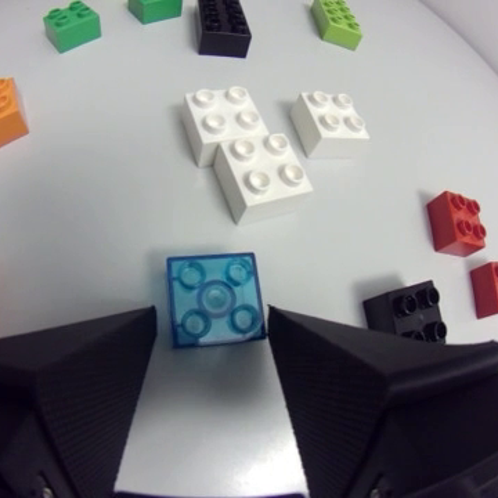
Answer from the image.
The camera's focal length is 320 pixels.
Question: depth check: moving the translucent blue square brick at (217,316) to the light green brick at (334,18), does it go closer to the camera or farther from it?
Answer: farther

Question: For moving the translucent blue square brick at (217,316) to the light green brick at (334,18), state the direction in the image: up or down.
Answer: up

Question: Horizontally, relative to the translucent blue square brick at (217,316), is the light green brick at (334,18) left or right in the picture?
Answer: right

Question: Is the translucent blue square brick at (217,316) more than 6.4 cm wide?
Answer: No.

